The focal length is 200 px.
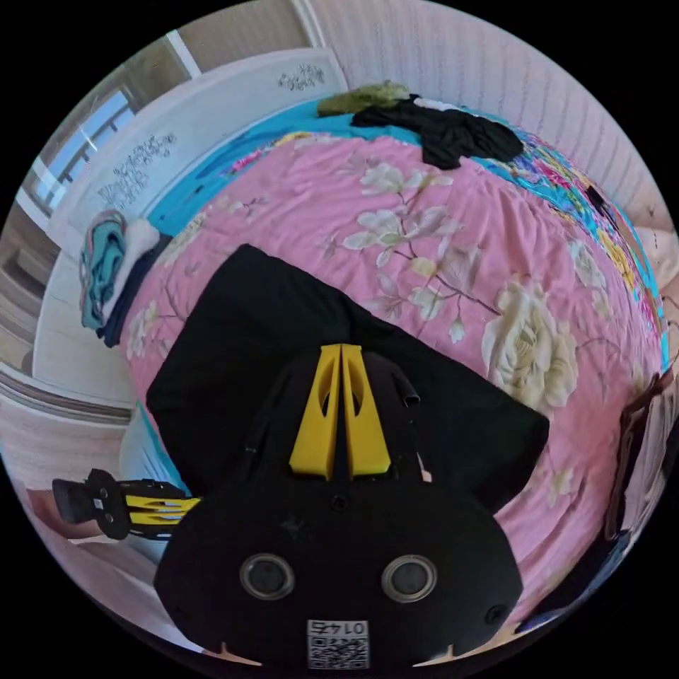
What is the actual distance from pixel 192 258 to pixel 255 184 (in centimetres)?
22.5

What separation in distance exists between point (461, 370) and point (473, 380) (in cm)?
1.7

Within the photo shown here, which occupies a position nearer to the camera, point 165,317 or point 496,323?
point 496,323

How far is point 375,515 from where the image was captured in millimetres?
41

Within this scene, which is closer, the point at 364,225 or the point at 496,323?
the point at 496,323

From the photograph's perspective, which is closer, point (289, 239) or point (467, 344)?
point (467, 344)

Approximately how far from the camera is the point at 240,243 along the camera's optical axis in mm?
292

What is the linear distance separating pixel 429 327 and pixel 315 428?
0.610 feet

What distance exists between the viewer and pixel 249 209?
322 millimetres

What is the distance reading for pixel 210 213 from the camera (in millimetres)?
369

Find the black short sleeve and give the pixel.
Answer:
(233, 325)

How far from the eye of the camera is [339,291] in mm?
230

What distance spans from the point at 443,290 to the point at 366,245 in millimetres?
118

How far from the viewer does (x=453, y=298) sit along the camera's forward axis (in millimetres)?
211

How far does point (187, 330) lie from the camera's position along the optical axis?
9.76 inches

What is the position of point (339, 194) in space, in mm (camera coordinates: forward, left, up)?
(281, 2, 260)

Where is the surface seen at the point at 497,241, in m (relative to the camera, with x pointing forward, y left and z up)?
(0.205, -0.222, 0.149)

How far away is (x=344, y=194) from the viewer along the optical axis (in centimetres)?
28.0
